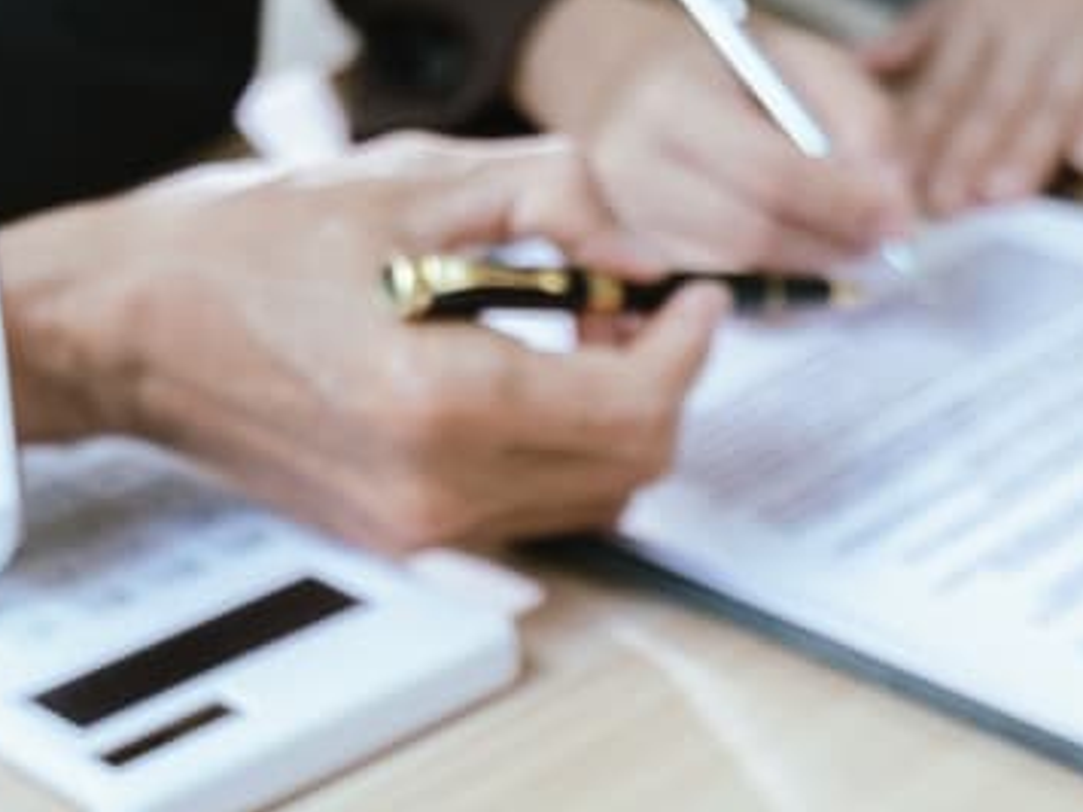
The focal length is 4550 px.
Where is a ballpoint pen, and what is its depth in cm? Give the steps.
Position in the image: (585, 290)
Opposite edges: (378, 284), (859, 296)
Size in the image = sqrt((859 - 378)**2 + (296 - 284)**2) = 481 px
Actual size ~ 11.9 cm
Depth = focal length * actual size / size in the image = 4550 * 11.9 / 481 = 112.6 cm
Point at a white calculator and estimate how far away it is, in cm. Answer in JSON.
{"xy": [177, 649], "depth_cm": 108.3}
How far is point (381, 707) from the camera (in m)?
1.064
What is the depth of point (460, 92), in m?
1.375
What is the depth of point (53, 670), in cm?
108.0
